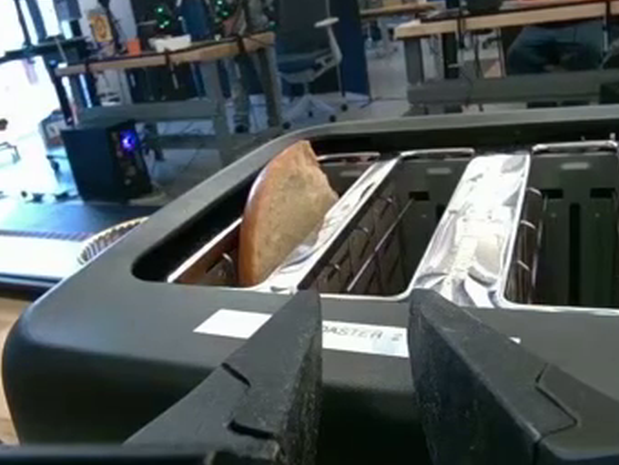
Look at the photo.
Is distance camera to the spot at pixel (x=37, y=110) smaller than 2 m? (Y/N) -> N
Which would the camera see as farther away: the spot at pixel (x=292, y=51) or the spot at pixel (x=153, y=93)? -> spot at pixel (x=292, y=51)
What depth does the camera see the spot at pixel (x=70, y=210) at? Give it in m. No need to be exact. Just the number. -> 3.0
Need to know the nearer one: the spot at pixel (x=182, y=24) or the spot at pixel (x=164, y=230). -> spot at pixel (x=164, y=230)
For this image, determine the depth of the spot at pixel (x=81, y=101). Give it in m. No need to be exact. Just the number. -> 3.2
